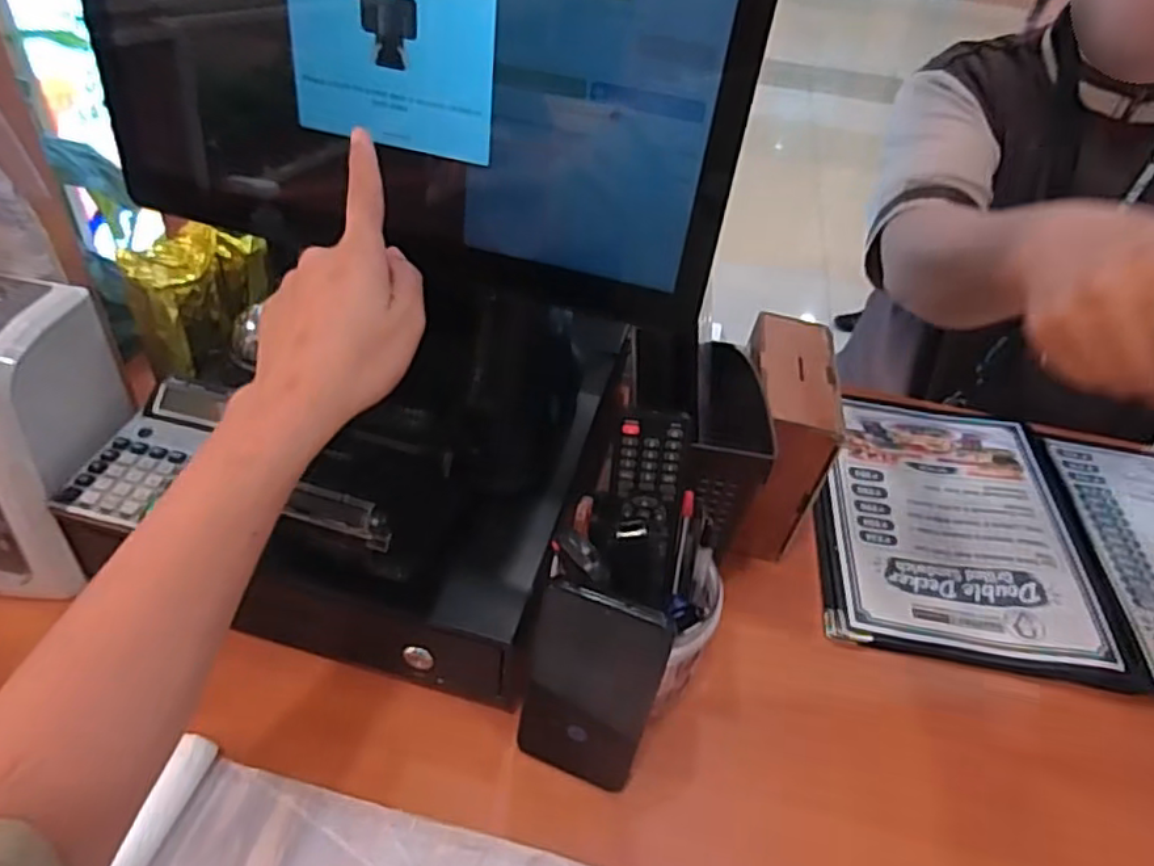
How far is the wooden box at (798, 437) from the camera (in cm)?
66.5
